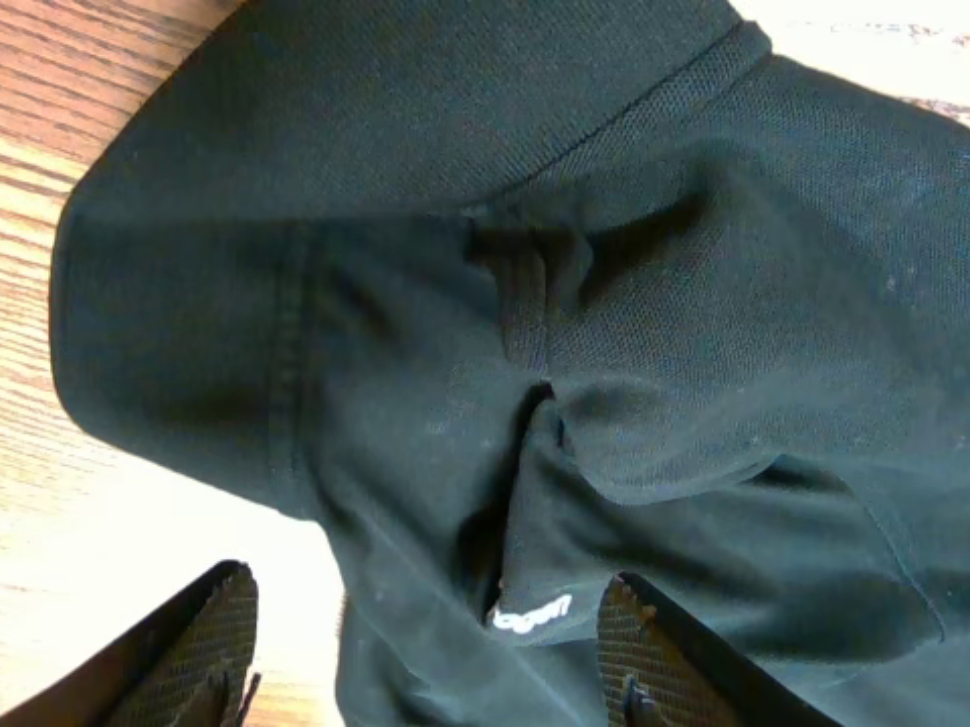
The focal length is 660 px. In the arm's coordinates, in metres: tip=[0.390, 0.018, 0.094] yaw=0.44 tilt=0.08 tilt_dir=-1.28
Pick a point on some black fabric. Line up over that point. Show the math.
Black fabric: pixel (437, 213)
Spot straight below the gripper: (435, 308)
Gap right in the picture ~ 0.000 m
Gap up in the picture ~ 0.026 m
Picture right, in the arm's axes = (cos(yaw), sin(yaw)) = (cos(0.44), sin(0.44)) = (0.905, 0.426)
Picture up, in the arm's axes = (-sin(yaw), cos(yaw)) = (-0.426, 0.905)
Move = gap right * picture right + gap up * picture up = 0.000 * (0.905, 0.426) + 0.026 * (-0.426, 0.905) = (-0.011, 0.024) m
Target = tip + move = (0.390, 0.018) + (-0.011, 0.024) = (0.379, 0.042) m
Length of the move = sqrt((-0.011)**2 + 0.024**2) = 0.026 m
Lined up before moving (within 0.02 m)? 0.026 >= 0.02, so no
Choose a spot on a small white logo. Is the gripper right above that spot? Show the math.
Small white logo: pixel (518, 622)
Spot straight below the gripper: (435, 308)
Gap right in the picture ~ 0.029 m
Gap up in the picture ~ -0.105 m
Picture right, in the arm's axes = (cos(yaw), sin(yaw)) = (cos(0.44), sin(0.44)) = (0.905, 0.426)
Picture up, in the arm's axes = (-sin(yaw), cos(yaw)) = (-0.426, 0.905)
Move = gap right * picture right + gap up * picture up = 0.029 * (0.905, 0.426) + (-0.105) * (-0.426, 0.905) = (0.071, -0.083) m
Target = tip + move = (0.390, 0.018) + (0.071, -0.083) = (0.461, -0.065) m
Length of the move = sqrt(0.071**2 + (-0.083)**2) = 0.109 m
Lined up (within 0.02 m)? 0.109 >= 0.02, so no
